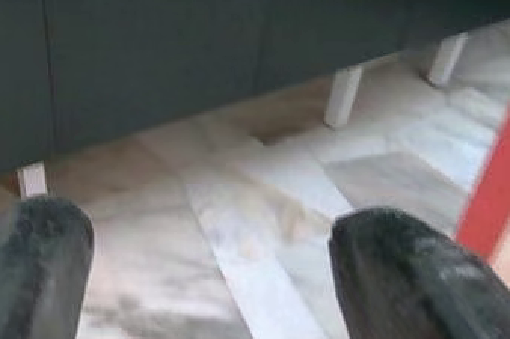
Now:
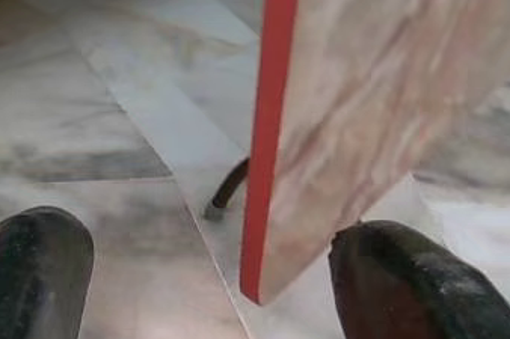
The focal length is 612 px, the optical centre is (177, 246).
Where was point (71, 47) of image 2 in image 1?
[185, 203]
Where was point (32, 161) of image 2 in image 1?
[134, 316]
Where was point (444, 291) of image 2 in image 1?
on the gripper
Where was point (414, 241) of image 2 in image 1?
on the gripper
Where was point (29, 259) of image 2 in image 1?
on the gripper
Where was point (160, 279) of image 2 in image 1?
out of view
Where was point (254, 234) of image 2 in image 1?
out of view
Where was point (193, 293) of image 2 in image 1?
out of view
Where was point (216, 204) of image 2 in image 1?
out of view
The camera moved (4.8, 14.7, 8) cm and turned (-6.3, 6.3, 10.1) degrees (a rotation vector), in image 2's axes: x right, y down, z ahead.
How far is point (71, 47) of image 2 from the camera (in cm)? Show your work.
In image 1: (185, 203)
Lens distortion: small
With the camera's turn undone = (185, 203) rotated by (6.3, -6.3, -10.1) degrees = (104, 140)
Shift in y = 140 - 47 = 93 px
Pixels from centre = 140 - 246 = -106 px
Depth = (focal length * move down - pixels from centre * move ahead) / shift = (612 * 14.7 - (-106) * 8) / 93 = (8996.4 - (-848)) / 93 = 9844.4 / 93 = 105.9 cm
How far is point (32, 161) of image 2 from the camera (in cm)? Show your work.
In image 1: (134, 316)
Lens distortion: small
With the camera's turn undone = (134, 316) rotated by (6.3, -6.3, -10.1) degrees = (74, 262)
Shift in y = 262 - 161 = 101 px
Pixels from centre = 262 - 246 = 16 px
Depth = (focal length * move down - pixels from centre * move ahead) / shift = (612 * 14.7 - 16 * 8) / 101 = (8996.4 - 128) / 101 = 8868.4 / 101 = 87.8 cm
